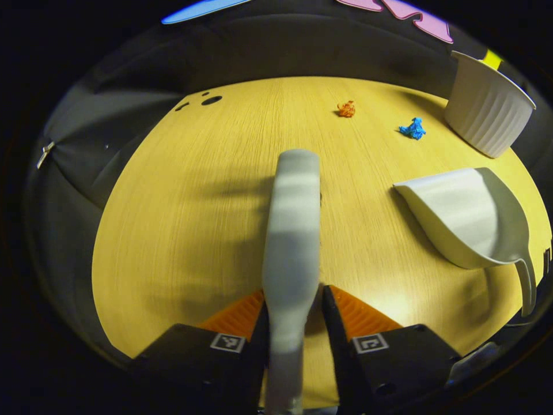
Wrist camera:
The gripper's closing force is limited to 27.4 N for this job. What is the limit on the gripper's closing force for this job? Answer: The closing force is limited to 27.4 N.
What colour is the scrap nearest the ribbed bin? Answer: The scrap nearest the bin is blue.
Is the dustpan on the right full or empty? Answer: The dustpan is empty.
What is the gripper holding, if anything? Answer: The gripper is holding a pale, rod-shaped object that looks like a handle.
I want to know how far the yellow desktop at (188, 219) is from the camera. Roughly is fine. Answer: 0.19 m
